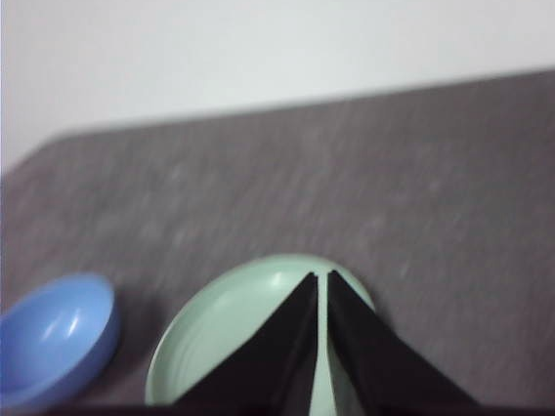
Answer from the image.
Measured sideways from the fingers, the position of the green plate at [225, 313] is 0.094 m left.
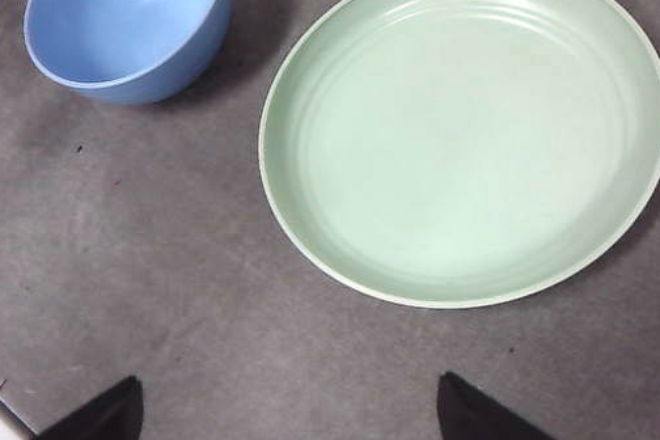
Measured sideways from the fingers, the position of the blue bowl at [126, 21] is 0.114 m left.
